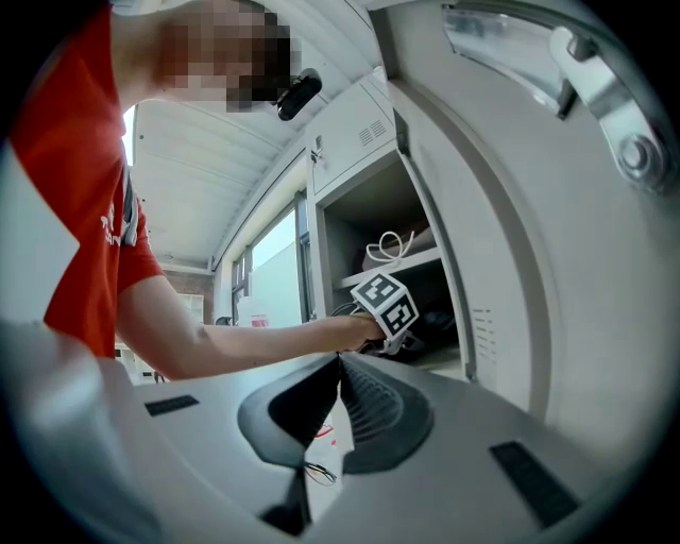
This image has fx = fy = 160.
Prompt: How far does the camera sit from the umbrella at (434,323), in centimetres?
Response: 30.6 centimetres.

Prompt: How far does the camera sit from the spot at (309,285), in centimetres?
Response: 148.5 centimetres.

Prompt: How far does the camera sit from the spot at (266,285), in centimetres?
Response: 216.3 centimetres.

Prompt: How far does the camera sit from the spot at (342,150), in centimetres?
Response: 36.7 centimetres.

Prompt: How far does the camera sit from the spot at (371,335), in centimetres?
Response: 26.1 centimetres.

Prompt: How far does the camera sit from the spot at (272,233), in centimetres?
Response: 227.4 centimetres.

